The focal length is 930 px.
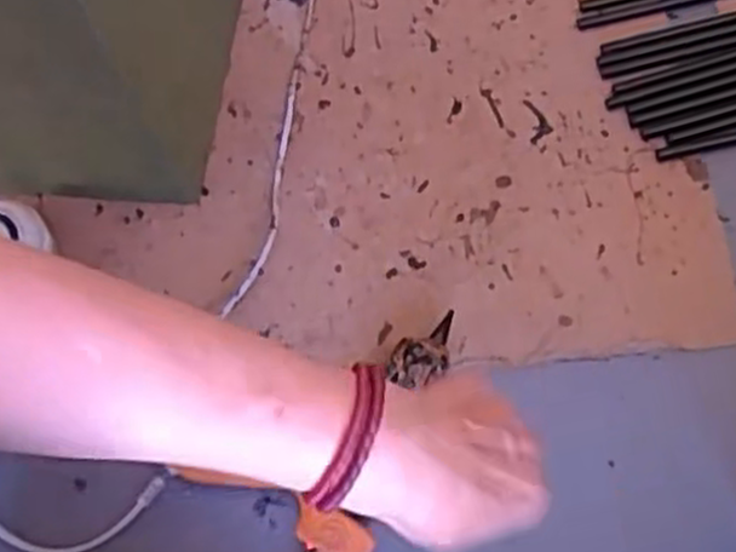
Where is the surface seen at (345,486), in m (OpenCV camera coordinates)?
(-0.007, 0.078, 0.364)

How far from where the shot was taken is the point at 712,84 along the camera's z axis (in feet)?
2.595

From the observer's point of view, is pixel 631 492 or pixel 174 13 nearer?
pixel 631 492

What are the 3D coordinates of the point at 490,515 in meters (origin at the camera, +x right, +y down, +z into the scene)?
(0.053, 0.101, 0.408)

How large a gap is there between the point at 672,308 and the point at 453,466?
0.385 m

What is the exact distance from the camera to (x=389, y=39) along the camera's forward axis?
822 mm

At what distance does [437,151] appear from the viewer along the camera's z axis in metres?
0.777

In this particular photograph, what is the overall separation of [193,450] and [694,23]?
0.655 meters

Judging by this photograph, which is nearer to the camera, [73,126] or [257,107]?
[73,126]

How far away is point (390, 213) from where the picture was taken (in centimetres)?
75.9

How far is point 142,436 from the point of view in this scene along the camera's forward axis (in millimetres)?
341

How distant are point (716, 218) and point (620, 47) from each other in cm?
18.1

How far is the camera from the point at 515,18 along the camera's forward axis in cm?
82.5

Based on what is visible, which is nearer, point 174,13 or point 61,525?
point 61,525

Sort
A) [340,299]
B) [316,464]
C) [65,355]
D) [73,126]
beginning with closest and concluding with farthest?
[65,355] < [316,464] < [73,126] < [340,299]

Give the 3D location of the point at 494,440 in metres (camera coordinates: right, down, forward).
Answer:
(0.057, 0.072, 0.419)

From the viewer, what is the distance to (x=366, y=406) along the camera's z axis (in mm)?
371

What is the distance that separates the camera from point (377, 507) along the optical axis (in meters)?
0.371

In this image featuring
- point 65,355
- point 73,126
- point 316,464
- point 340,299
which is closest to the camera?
point 65,355

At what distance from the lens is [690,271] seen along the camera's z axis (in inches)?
28.62

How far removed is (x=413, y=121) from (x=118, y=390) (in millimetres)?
499

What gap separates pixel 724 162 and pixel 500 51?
0.218 m

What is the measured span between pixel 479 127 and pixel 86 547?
43.3cm
